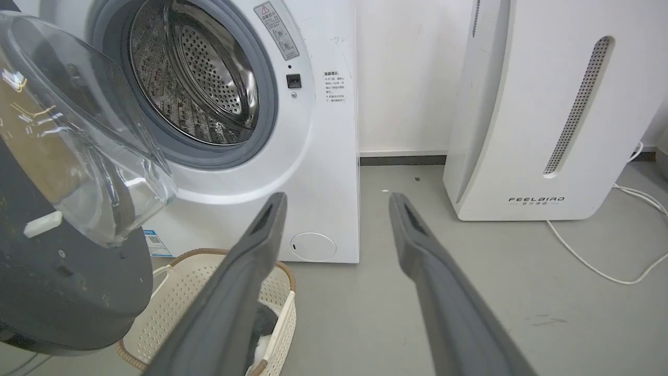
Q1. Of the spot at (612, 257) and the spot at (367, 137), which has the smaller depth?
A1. spot at (612, 257)

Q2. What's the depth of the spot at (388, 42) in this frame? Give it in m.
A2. 0.795

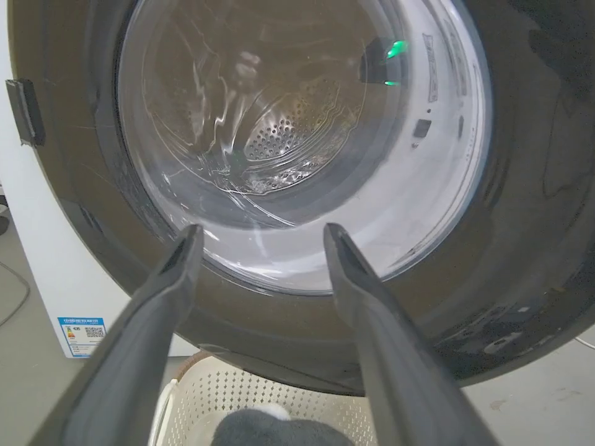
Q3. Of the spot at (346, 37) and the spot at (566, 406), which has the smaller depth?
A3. spot at (346, 37)

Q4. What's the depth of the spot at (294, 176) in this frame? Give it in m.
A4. 0.420

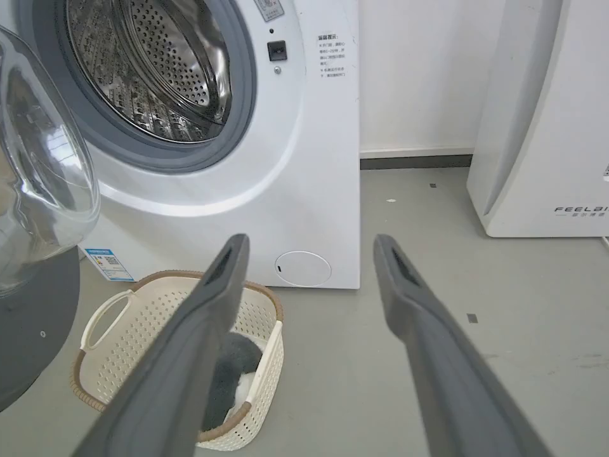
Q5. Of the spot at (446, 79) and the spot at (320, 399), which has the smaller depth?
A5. spot at (320, 399)

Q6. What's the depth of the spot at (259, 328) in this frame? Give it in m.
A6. 0.570

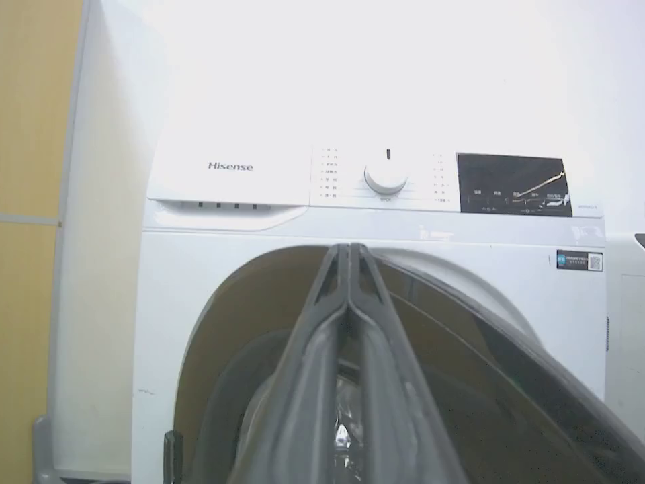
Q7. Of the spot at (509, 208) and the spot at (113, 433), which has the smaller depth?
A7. spot at (509, 208)

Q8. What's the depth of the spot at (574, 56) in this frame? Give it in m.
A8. 0.857

